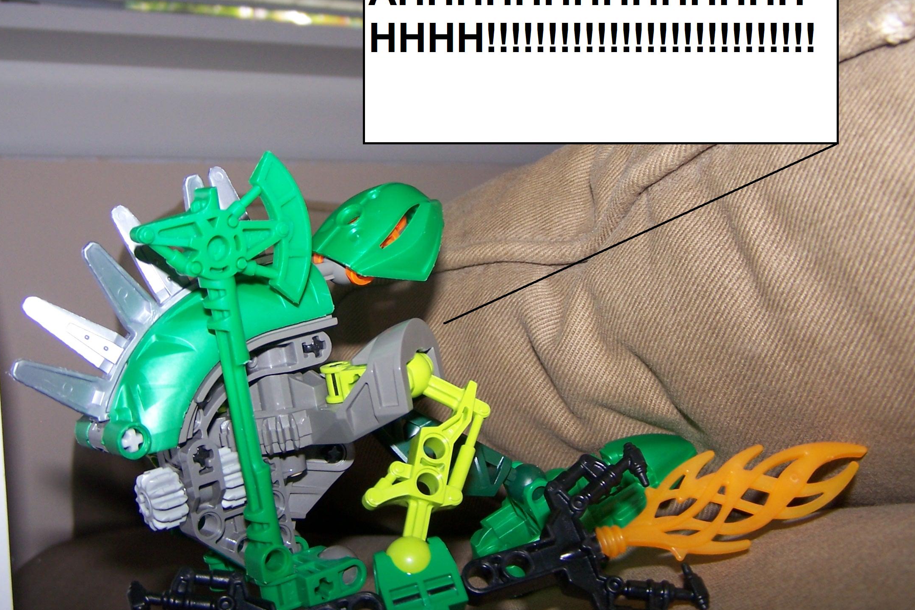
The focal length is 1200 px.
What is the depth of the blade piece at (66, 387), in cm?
24.2
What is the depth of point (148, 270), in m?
0.256
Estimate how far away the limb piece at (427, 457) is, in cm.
26.2
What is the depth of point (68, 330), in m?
0.246
